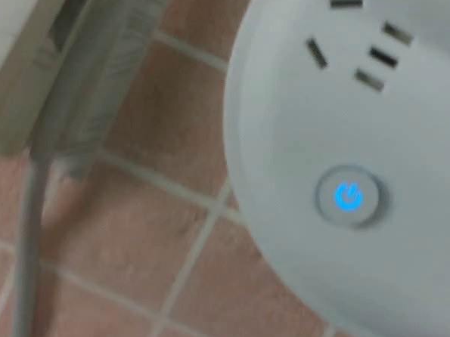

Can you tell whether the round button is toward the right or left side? right
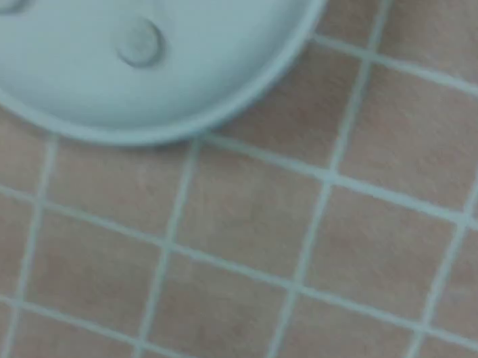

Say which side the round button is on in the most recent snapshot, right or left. left
